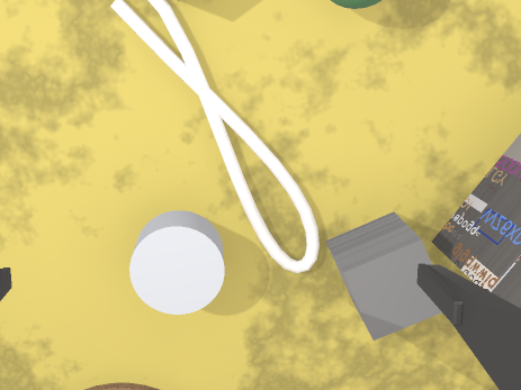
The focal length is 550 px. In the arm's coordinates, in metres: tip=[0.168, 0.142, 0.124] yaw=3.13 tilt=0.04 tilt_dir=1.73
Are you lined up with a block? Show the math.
Block: pixel (384, 274)
Going straight down, the gripper lands at: (211, 168)
Error right in the image ≈ 0.067 m
Error up in the image ≈ -0.035 m
Image right, in the arm's axes = (cos(yaw), sin(yaw)) = (cos(3.13), sin(3.13)) = (-1.000, 0.012)
Image up, in the arm's axes = (-sin(yaw), cos(yaw)) = (-0.012, -1.000)
Move = error right × image right + error up × image up = 0.067 × (-1.000, 0.012) + (-0.035) × (-0.012, -1.000) = (-0.067, 0.036) m
Goal = tip + move = (0.168, 0.142) + (-0.067, 0.036) = (0.101, 0.178) m
Length of the move = √((-0.067)² + 0.036²) = 0.076 m
Lined up (within 0.02 m)? 0.076 ≥ 0.02, so no
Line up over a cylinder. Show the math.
Cylinder: pixel (178, 263)
Going straight down, the gripper lands at: (211, 168)
Error right in the image ≈ -0.015 m
Error up in the image ≈ -0.035 m
Image right, in the arm's axes = (cos(yaw), sin(yaw)) = (cos(3.13), sin(3.13)) = (-1.000, 0.012)
Image up, in the arm's axes = (-sin(yaw), cos(yaw)) = (-0.012, -1.000)
Move = error right × image right + error up × image up = -0.015 × (-1.000, 0.012) + (-0.035) × (-0.012, -1.000) = (0.015, 0.035) m
Goal = tip + move = (0.168, 0.142) + (0.015, 0.035) = (0.183, 0.177) m
Length of the move = √(0.015² + 0.035²) = 0.038 m
Lined up before moving (within 0.02 m)? 0.038 ≥ 0.02, so no
